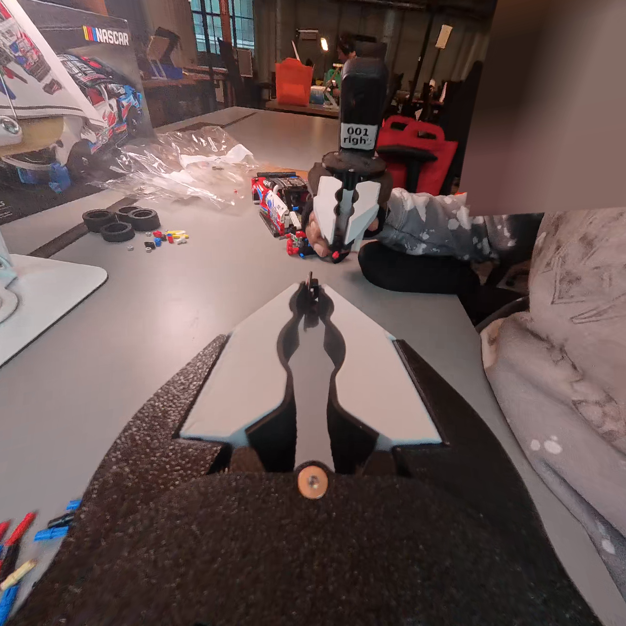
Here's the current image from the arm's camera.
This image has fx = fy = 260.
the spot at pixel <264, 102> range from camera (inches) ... 123
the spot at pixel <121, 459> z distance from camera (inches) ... 2
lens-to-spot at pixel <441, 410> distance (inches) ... 3
